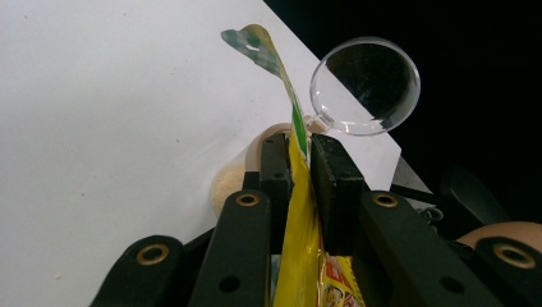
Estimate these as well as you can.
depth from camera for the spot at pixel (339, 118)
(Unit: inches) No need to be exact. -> 9 in
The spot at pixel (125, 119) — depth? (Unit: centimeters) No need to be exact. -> 25 cm
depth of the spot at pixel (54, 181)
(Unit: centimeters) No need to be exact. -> 21 cm
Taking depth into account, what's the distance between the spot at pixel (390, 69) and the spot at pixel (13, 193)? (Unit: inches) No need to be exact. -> 11 in
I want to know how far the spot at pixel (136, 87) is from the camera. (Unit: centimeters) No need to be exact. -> 27 cm
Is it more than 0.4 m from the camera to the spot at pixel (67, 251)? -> no
